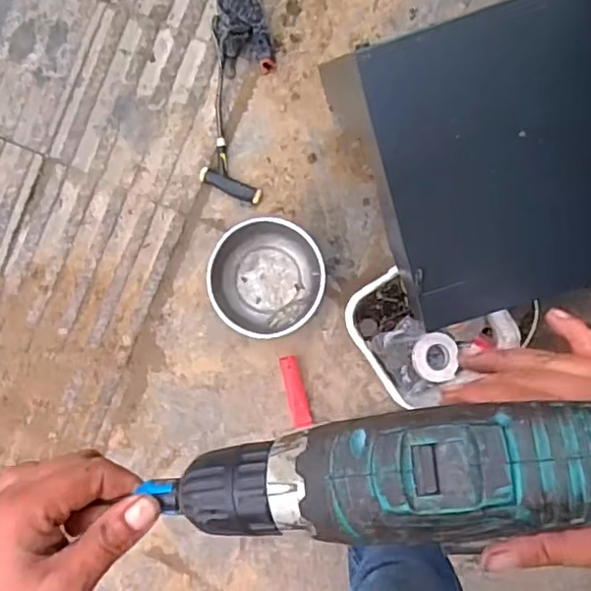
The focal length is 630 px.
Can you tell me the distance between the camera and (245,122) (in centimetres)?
119.0

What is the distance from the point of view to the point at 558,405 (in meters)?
0.232

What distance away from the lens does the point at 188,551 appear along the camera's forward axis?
1.134 metres

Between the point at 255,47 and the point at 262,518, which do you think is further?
the point at 255,47

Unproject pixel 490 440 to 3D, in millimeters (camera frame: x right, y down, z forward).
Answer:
(69, 51, 224)

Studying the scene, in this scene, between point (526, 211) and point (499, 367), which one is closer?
point (499, 367)

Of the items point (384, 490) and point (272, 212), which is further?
point (272, 212)

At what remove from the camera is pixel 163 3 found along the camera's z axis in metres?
1.225

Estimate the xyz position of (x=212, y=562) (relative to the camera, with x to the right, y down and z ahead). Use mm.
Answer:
(-151, 488, 1131)

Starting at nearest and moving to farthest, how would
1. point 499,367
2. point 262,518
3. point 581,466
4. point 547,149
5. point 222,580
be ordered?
point 581,466
point 262,518
point 499,367
point 547,149
point 222,580

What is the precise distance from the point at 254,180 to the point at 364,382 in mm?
422

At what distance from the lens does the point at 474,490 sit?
22.3cm

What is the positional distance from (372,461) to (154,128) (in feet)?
3.519

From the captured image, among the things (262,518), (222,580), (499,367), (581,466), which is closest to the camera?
(581,466)

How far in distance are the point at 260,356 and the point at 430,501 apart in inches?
36.63

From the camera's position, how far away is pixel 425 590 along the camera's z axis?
68.0 centimetres

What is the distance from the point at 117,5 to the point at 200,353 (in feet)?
2.253

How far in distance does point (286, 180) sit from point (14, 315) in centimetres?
56.5

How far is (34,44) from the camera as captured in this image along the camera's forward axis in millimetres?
1235

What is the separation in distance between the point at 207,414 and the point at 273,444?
896 millimetres

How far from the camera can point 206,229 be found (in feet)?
3.841

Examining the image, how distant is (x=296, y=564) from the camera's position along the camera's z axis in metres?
1.125

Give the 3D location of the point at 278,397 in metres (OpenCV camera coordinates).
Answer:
(-0.030, 0.185, 1.137)
